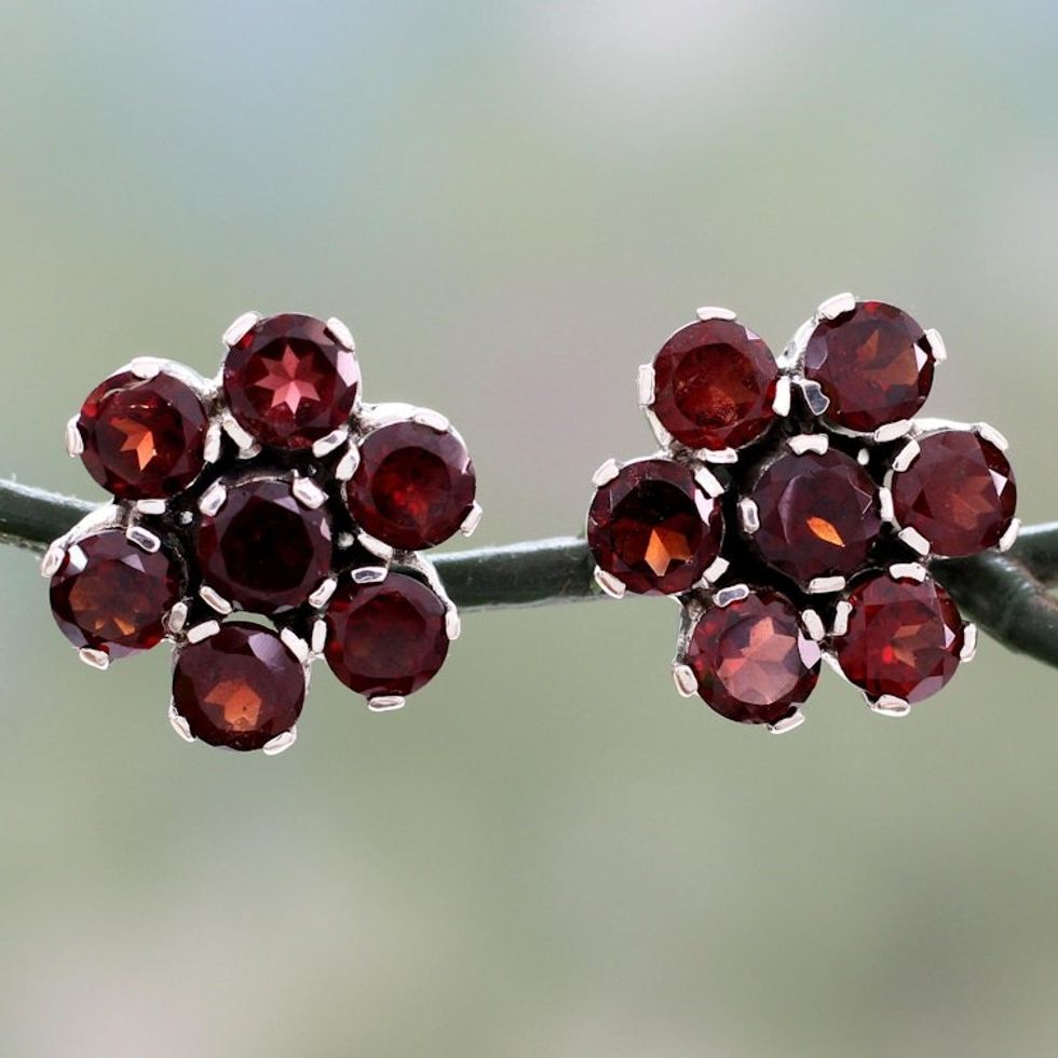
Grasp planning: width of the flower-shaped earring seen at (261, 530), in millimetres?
15
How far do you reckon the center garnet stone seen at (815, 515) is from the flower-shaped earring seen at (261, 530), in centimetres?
2.0
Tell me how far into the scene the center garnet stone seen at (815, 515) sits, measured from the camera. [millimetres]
83
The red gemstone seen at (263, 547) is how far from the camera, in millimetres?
81
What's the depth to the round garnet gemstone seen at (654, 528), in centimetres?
8.2
